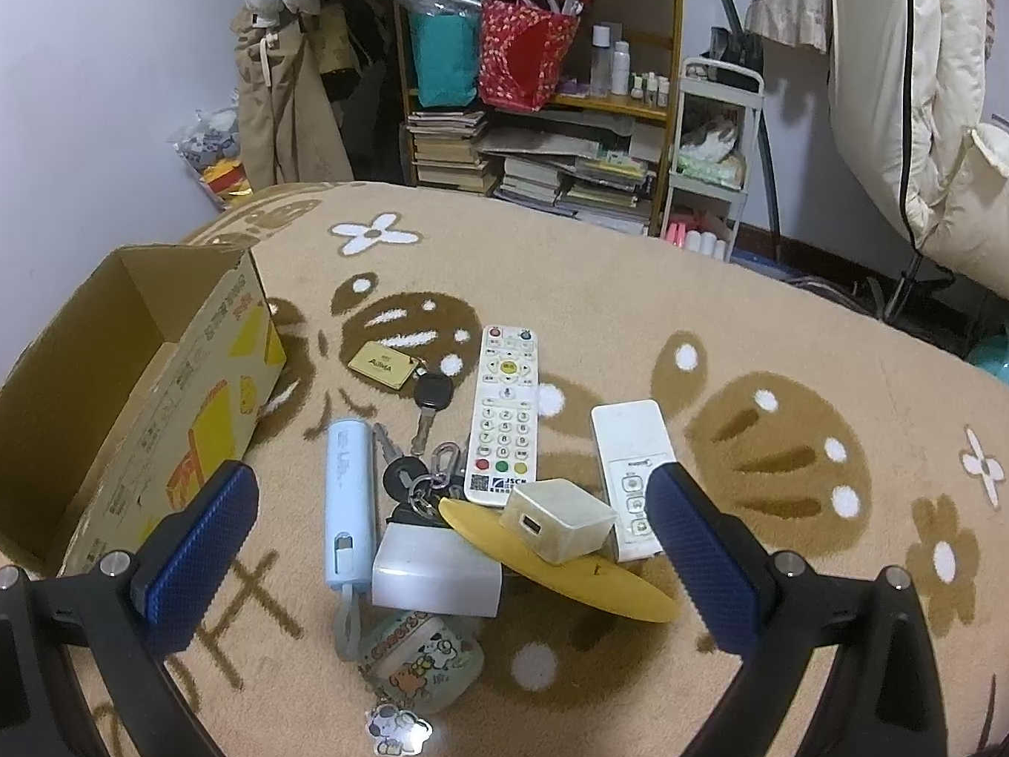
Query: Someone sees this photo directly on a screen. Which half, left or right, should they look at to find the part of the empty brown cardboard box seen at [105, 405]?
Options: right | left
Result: left
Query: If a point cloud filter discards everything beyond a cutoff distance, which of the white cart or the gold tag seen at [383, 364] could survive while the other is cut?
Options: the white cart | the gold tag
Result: the gold tag
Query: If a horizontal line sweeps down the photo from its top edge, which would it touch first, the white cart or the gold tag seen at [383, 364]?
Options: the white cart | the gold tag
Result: the white cart
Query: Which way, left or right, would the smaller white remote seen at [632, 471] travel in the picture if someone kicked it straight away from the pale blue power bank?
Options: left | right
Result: right
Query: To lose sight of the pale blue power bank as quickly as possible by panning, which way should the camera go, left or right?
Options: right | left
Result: right
